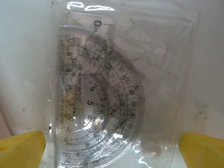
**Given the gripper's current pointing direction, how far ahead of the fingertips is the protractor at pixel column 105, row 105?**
0.8 centimetres along the approach axis.

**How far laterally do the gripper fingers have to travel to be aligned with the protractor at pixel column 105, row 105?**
Maybe 0.5 centimetres to the left.

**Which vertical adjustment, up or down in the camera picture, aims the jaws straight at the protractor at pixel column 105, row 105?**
The answer is up.

